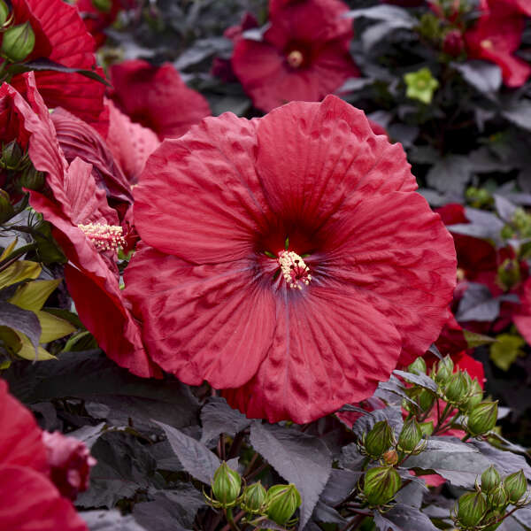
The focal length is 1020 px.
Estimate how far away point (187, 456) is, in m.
0.591
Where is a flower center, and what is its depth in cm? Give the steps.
Pixel: (103, 235)
Edges: (78, 226), (125, 242)
Apparent size = √((125 - 78)² + (242 - 226)²) = 50 px
Physical size ≈ 3.1 cm
Distance = focal length · physical size / apparent size = 1020 · 3.1 / 50 = 63.2 cm
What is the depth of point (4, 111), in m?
0.600
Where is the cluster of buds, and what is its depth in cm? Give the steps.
Pixel: (253, 496)
Edges: (211, 485), (296, 509)
Apparent size = √((296 - 211)² + (509 - 485)²) = 88 px
Physical size ≈ 5.1 cm
Distance = focal length · physical size / apparent size = 1020 · 5.1 / 88 = 59.1 cm
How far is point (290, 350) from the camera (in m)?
0.626
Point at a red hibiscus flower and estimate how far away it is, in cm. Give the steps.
Pixel: (287, 260)
Edges: (135, 207), (443, 313)
Apparent size = √((443 - 135)² + (313 - 207)²) = 326 px
Physical size ≈ 20.2 cm
Distance = focal length · physical size / apparent size = 1020 · 20.2 / 326 = 63.2 cm
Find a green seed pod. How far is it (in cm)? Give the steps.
Pixel: (226, 485)
Edges: (224, 461), (227, 506)
Apparent size = √((227 - 224)² + (506 - 461)²) = 45 px
Physical size ≈ 2.6 cm
Distance = focal length · physical size / apparent size = 1020 · 2.6 / 45 = 58.9 cm
